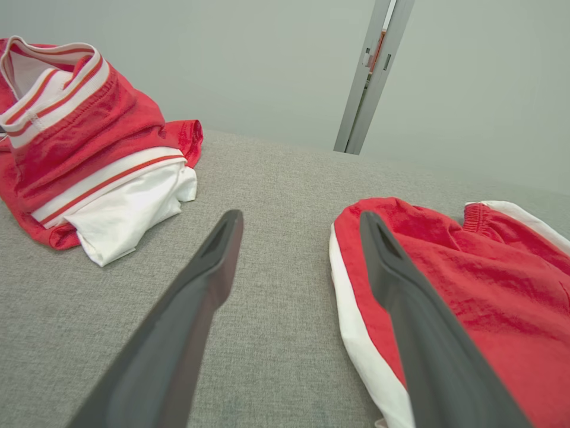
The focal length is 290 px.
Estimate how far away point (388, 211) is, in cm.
25.9
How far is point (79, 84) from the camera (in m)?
0.20
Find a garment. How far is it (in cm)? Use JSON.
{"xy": [90, 161], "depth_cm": 21.7}
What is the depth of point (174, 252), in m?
0.23
